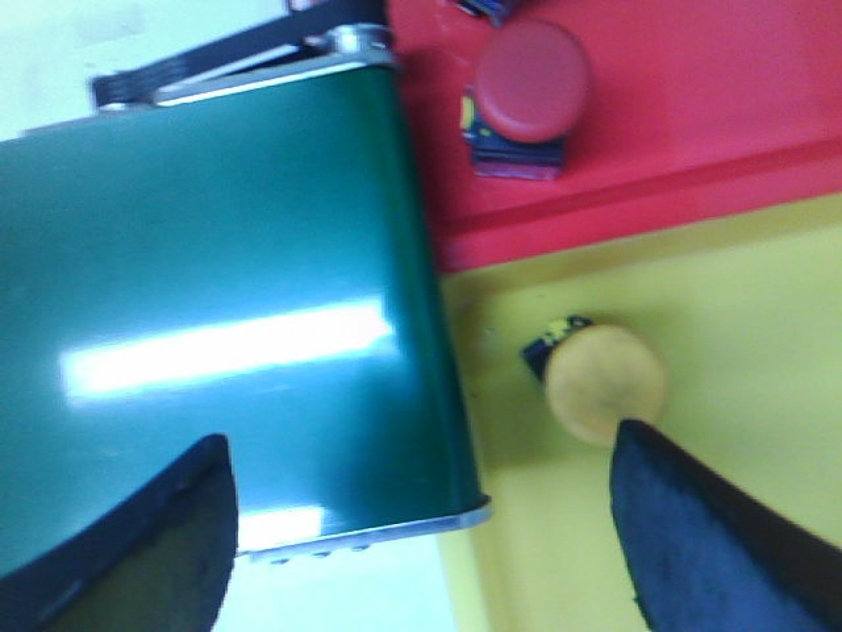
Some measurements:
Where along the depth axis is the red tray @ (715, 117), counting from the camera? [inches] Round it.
about 11 in
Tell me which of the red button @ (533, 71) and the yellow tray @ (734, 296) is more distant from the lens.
the yellow tray
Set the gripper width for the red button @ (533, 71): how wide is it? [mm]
about 36 mm
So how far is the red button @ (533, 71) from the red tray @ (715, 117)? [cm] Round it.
about 12 cm
